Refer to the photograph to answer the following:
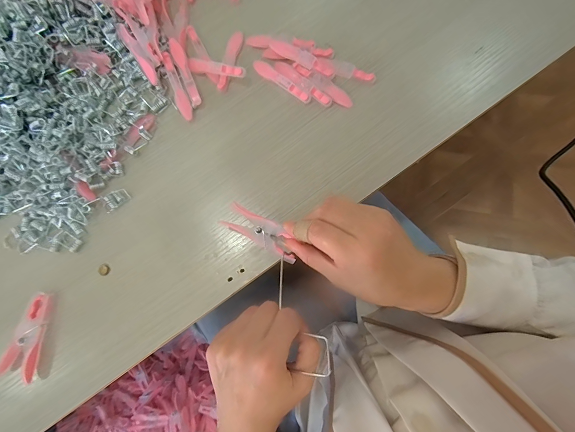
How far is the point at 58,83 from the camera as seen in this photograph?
0.329 metres

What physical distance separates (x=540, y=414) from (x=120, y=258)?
0.348 metres

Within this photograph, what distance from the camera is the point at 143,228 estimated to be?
30.4cm

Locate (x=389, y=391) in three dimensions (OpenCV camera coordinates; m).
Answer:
(0.081, 0.139, 0.232)

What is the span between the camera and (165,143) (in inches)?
12.67

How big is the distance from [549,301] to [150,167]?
403mm

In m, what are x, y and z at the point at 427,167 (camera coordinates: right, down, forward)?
(0.510, -0.177, 1.060)

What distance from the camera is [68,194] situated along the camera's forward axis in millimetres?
300

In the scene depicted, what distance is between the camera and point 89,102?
0.328 metres

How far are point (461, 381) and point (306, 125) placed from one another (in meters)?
0.260

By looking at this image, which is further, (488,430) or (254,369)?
(254,369)

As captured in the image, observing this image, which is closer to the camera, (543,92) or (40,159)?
(40,159)

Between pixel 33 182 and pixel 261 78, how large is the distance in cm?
26.5

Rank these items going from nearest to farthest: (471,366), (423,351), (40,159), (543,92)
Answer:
(471,366)
(423,351)
(40,159)
(543,92)

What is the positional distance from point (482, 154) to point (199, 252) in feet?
3.614

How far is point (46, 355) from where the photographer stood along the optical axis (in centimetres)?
27.9

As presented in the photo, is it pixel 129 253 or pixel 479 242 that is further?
pixel 479 242

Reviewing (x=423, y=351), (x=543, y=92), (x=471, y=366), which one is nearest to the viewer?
(x=471, y=366)

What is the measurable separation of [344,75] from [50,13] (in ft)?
1.060

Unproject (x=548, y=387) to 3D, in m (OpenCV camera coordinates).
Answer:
(0.160, 0.105, 0.179)

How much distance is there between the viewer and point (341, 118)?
12.48 inches

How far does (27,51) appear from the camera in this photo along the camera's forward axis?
12.13 inches

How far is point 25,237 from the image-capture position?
300 millimetres
